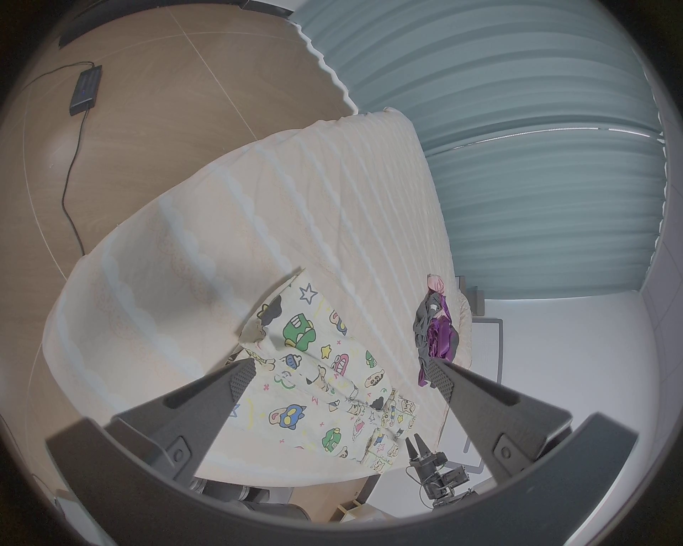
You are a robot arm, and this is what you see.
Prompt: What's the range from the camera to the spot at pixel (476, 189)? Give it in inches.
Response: 45.6 inches

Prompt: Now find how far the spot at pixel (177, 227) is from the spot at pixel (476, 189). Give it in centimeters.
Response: 169.7 centimeters

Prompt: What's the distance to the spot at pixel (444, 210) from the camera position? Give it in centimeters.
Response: 142.1 centimeters

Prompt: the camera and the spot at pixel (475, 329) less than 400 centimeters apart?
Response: Yep

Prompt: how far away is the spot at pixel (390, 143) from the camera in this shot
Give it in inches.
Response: 21.5 inches

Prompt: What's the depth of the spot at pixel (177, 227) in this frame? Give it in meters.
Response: 0.137 meters

